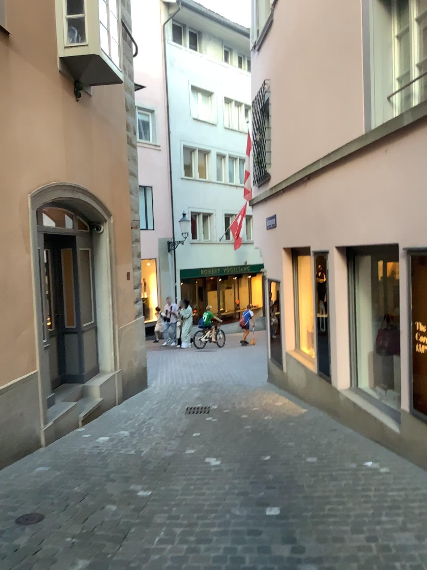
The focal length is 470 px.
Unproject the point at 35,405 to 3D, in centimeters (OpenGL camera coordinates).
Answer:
(-176, -126, -472)

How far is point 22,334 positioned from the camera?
4629mm

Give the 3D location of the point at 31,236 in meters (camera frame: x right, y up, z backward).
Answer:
(-1.82, 0.43, -4.76)

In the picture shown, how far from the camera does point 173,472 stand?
13.4ft

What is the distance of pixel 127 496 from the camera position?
3.56 meters

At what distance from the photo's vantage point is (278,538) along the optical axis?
9.30 ft

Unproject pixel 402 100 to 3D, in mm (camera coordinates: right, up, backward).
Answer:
(1711, 1607, -4273)

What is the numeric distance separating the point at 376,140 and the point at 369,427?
2854 millimetres

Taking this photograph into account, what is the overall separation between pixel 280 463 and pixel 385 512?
121 centimetres

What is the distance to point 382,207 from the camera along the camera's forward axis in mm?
4391

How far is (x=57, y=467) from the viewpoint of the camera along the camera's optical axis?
167 inches

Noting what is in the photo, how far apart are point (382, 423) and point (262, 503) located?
6.44ft

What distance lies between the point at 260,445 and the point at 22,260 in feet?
9.73

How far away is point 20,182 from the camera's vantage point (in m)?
4.73

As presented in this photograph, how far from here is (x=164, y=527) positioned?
3029mm

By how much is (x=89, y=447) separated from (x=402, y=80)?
4.64 metres

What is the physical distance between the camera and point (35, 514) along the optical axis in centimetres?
326
